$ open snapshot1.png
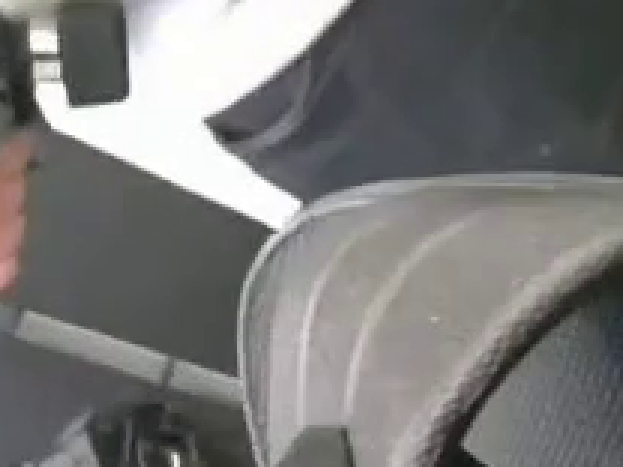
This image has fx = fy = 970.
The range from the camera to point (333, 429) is 10.0 centimetres.
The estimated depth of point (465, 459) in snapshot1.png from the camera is 9.0 centimetres.
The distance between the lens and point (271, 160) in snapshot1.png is 53.6 centimetres.
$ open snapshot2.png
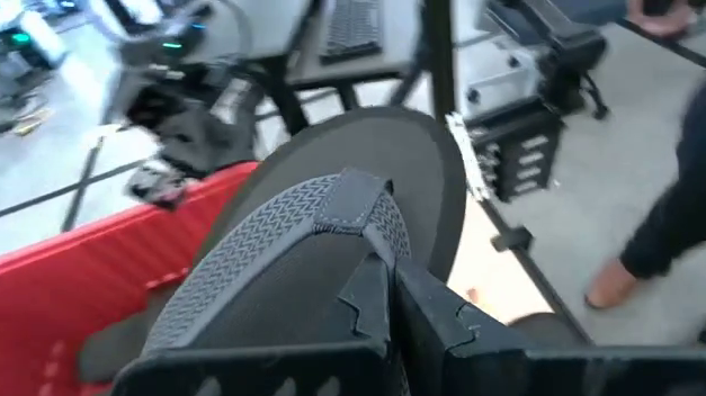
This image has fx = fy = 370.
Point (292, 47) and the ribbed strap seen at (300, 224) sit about 83.0 centimetres from each other.
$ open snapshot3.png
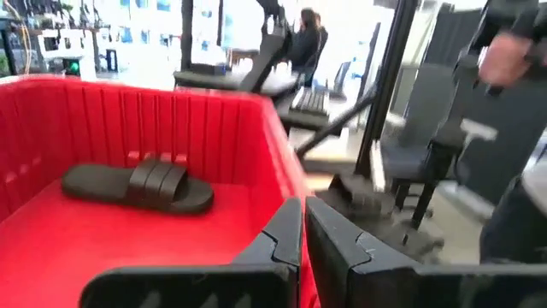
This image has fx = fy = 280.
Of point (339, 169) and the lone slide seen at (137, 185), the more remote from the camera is point (339, 169).
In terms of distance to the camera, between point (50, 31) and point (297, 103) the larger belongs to point (50, 31).
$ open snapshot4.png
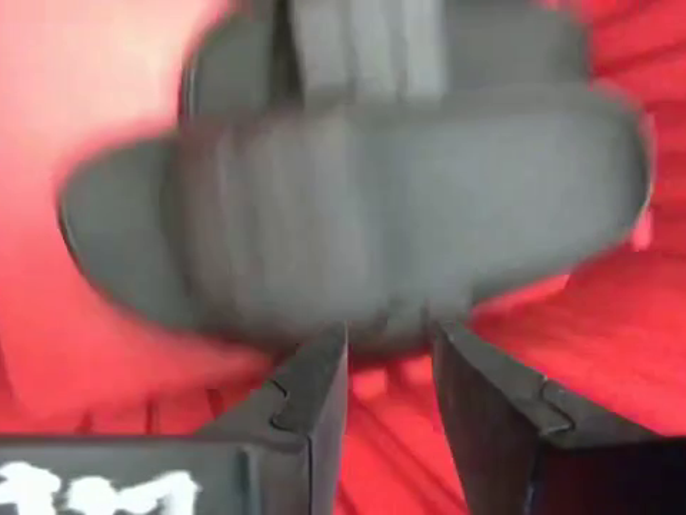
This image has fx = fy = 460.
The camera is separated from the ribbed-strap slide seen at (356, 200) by 19.7 centimetres.
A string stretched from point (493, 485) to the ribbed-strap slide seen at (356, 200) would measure 14.0 centimetres.
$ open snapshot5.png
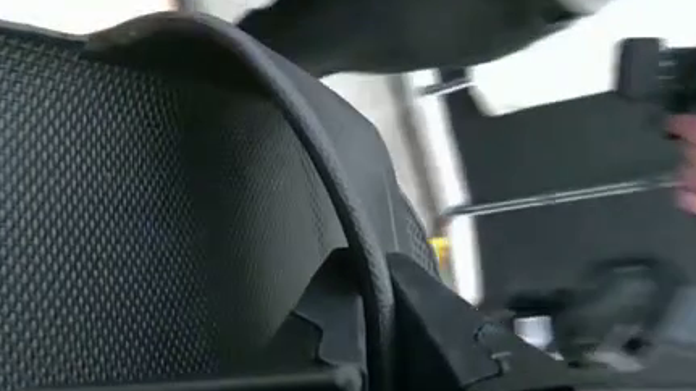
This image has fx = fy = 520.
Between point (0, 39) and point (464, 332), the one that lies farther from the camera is point (0, 39).
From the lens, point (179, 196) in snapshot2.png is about 43.7 centimetres away.
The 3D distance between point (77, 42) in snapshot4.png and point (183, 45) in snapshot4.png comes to 5.2 centimetres.
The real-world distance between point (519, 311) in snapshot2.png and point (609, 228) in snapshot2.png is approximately 113.4 centimetres.
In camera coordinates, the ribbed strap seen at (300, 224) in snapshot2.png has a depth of 12.1 centimetres.
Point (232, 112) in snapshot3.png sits 56.2 centimetres from the camera.
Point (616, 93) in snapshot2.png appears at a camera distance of 174.6 centimetres.
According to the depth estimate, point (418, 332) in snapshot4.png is 22.3 centimetres from the camera.
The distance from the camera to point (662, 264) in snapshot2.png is 110.0 centimetres.
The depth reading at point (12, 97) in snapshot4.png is 22.6 centimetres.
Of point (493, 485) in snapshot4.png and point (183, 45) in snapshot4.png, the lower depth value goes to point (493, 485) in snapshot4.png.
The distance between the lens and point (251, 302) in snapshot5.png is 15.0 centimetres.
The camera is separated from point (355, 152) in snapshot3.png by 87.7 centimetres.
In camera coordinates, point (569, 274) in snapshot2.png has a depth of 127.9 centimetres.
